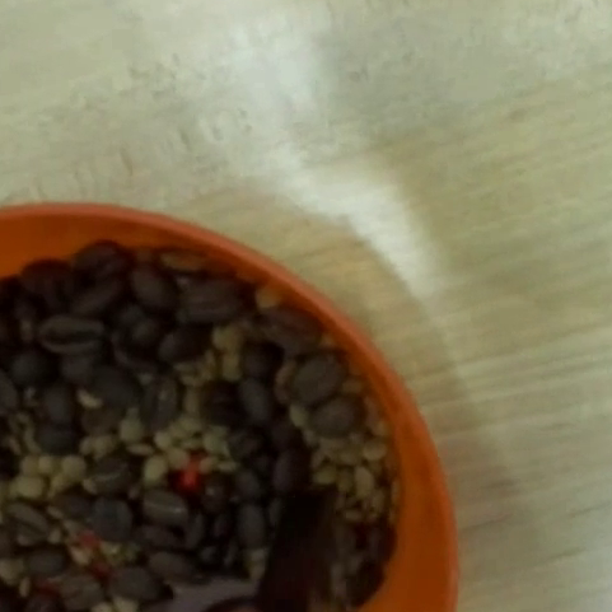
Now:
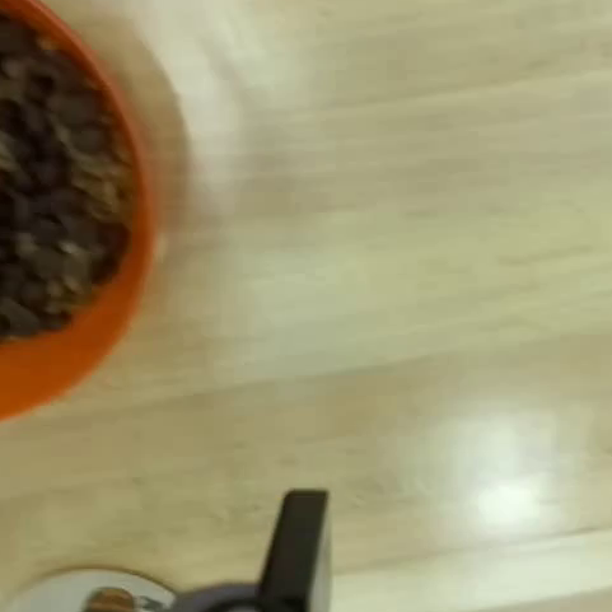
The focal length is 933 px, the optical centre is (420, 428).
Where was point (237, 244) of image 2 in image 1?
[533, 511]
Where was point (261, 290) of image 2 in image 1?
[570, 567]
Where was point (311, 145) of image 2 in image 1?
out of view
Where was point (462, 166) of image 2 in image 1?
out of view
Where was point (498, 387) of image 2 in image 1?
out of view
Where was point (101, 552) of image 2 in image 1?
out of view
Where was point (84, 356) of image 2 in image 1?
out of view
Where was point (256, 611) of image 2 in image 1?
on the gripper
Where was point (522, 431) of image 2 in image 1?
out of view
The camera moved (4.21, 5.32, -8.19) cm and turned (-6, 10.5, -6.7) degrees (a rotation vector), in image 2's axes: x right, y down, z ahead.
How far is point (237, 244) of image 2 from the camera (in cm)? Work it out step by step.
Same point in image 1: (533, 511)
Lens distortion: small
Without the rotation = (533, 511) rotated by (6, -10.5, 6.7) degrees = (357, 415)
Parallax in y = 415 - 244 = 171 px
Pixels from centre = 415 - 428 = -13 px
Depth = (focal length * move down - pixels from centre * move ahead) / parallax = (933 * 5.32 - (-13) * (-8.19)) / 171 = (4963.56 - 106.47) / 171 = 4857.09 / 171 = 28.4 cm
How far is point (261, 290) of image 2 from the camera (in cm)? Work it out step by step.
Same point in image 1: (570, 567)
Lens distortion: small
Without the rotation = (570, 567) rotated by (6, -10.5, 6.7) degrees = (386, 474)
Parallax in y = 474 - 290 = 184 px
Pixels from centre = 474 - 428 = 46 px
Depth = (focal length * move down - pixels from centre * move ahead) / parallax = (933 * 5.32 - 46 * (-8.19)) / 184 = (4963.56 - (-376.74)) / 184 = 5340.3 / 184 = 29.0 cm
